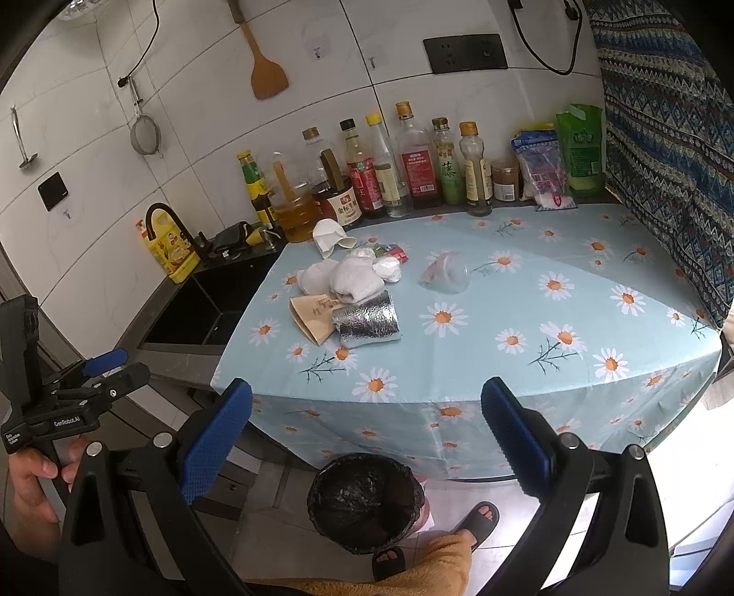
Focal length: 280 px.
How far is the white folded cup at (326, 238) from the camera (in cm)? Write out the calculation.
True size ~ 6.9 cm
Opposite edges: (316, 244), (344, 230)
Apparent size = sqrt((344 - 316)**2 + (244 - 230)**2) = 31 px
Distance = focal length * true size / apparent size = 280 * 6.9 / 31 = 62.3 cm
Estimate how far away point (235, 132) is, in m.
0.603
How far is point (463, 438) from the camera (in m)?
0.372
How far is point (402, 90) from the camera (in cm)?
48.3
